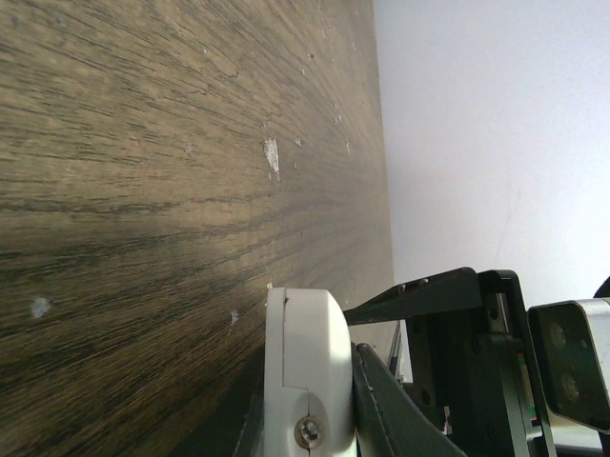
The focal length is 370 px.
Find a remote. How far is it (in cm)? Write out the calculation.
Location: (305, 352)
Opposite edges: (264, 372), (352, 372)
Apparent size = 352 - 264 = 88 px
Actual size ~ 1.8 cm
Depth = focal length * actual size / apparent size = 370 * 1.8 / 88 = 7.6 cm
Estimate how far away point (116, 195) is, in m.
0.081
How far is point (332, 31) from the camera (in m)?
0.329
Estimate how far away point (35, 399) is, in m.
0.061
